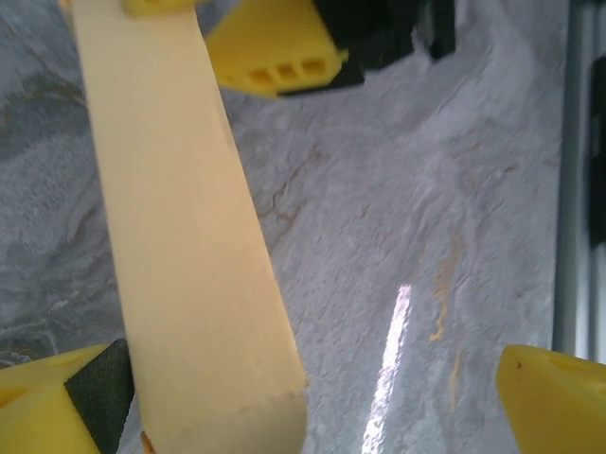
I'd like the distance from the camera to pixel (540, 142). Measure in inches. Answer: 12.0 inches.
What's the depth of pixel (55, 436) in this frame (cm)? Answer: 6.8 centimetres from the camera.
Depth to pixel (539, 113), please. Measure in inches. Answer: 12.5 inches.
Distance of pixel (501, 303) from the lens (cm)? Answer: Depth: 24.8 centimetres.
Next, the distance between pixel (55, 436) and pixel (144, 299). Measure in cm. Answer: approx 3.3 centimetres
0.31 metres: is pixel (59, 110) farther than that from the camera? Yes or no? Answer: No.
